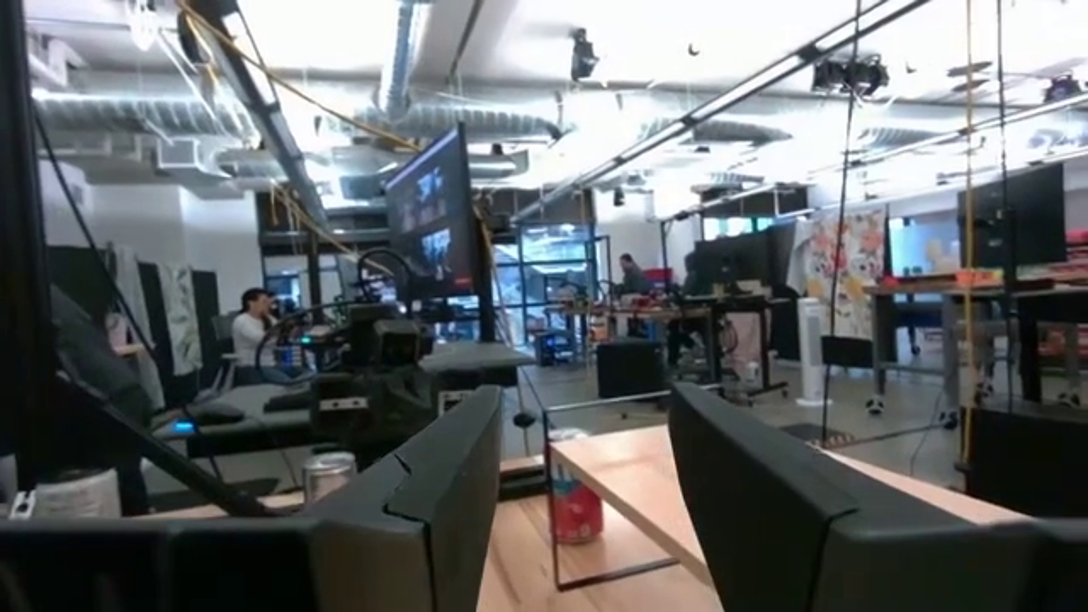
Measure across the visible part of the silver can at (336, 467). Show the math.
Physical size ≈ 5.4 cm
Edges: (305, 483), (355, 458)
Size in pixels = √((355 - 305)² + (483 - 458)²) = 56 px
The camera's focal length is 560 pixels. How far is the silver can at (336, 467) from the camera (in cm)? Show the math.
Distance from the camera = focal length · physical size / size in pixels = 560 · 5.4 / 56 = 54.0 cm
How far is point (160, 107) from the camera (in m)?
3.762
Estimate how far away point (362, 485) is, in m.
0.065
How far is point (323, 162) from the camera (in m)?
4.636
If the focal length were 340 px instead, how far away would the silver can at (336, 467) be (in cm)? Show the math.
Distance from the camera = focal length · physical size / size in pixels = 340 · 5.4 / 56 = 32.8 cm
